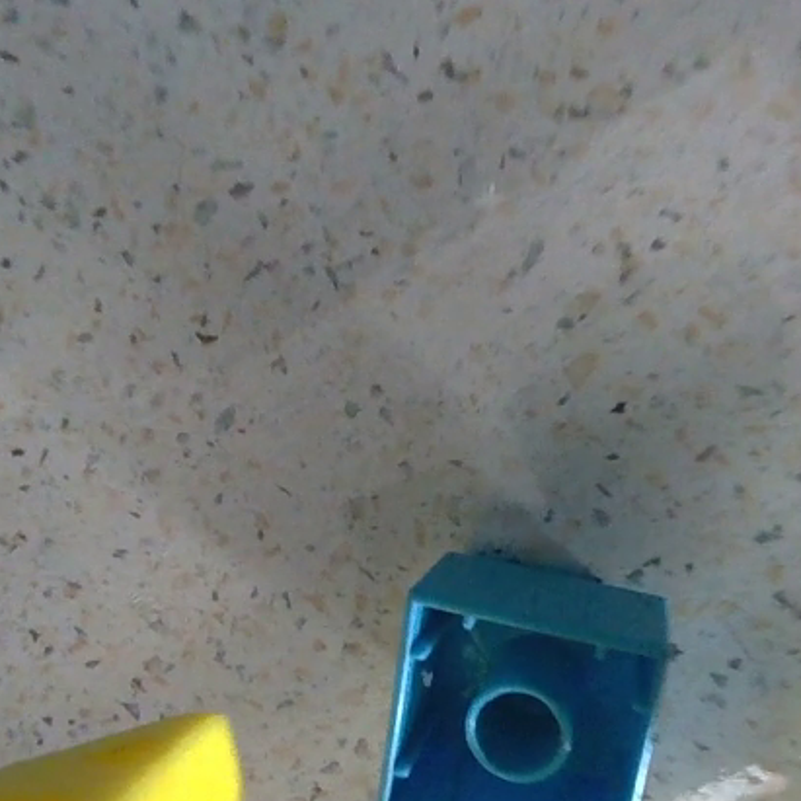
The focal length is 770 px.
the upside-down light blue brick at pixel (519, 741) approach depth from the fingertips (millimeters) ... 5
